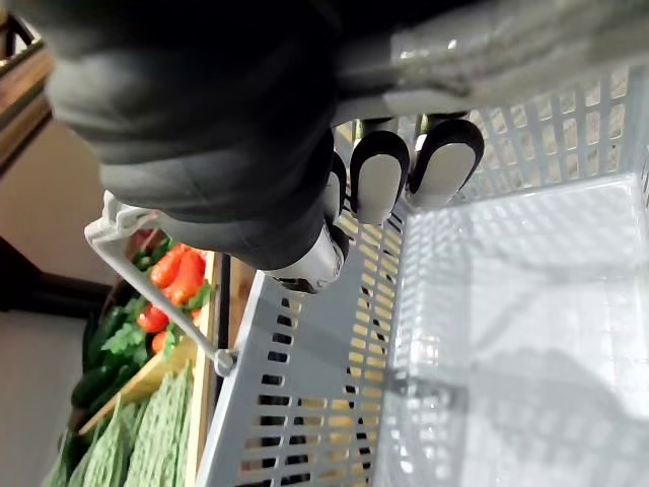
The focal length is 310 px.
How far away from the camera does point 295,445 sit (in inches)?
8.77

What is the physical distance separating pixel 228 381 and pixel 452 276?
0.24 metres

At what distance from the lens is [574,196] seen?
276 mm

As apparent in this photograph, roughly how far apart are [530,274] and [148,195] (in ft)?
1.05

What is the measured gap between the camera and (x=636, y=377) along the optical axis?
21.1cm

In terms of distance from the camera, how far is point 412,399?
296mm

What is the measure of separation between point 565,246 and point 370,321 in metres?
0.19

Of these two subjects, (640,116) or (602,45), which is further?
(640,116)

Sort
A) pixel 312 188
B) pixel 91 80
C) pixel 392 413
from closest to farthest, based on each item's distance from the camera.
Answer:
1. pixel 91 80
2. pixel 312 188
3. pixel 392 413

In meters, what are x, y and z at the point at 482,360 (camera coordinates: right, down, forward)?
(0.150, 0.097, 0.276)

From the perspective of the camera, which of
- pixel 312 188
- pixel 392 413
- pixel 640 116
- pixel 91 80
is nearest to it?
pixel 91 80

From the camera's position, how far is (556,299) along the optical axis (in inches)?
10.23

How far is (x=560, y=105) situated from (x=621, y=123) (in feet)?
0.15

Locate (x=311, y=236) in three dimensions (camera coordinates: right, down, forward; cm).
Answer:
(-0.1, -0.5, 8.5)

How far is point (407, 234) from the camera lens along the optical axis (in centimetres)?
36.3

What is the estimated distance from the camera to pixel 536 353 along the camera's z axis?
0.833 feet

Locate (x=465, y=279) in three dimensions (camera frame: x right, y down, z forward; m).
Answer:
(0.152, 0.026, 0.310)

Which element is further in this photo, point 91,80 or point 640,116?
point 640,116

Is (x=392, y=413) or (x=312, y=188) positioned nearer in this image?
(x=312, y=188)

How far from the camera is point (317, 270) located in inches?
4.01

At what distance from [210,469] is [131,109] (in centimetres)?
20.3

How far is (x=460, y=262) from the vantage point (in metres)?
0.32

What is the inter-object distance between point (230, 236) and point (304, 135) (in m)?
0.03
